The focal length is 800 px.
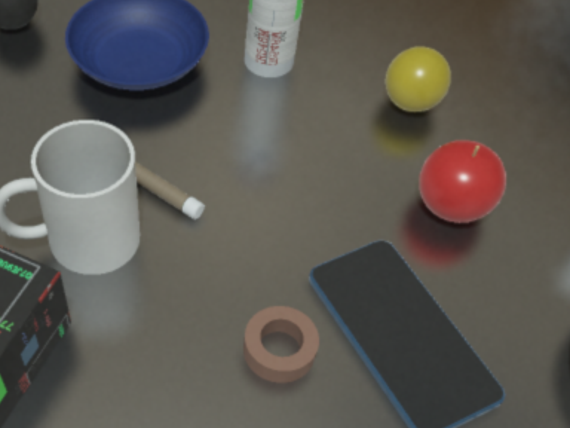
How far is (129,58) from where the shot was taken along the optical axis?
77.7 centimetres

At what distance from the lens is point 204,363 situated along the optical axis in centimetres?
59.0

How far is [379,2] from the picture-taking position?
2.850 feet

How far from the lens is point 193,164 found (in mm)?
709

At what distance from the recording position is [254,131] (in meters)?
0.740

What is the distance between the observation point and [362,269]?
648 mm

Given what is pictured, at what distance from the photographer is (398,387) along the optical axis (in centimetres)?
58.7

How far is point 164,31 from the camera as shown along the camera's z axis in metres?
0.802
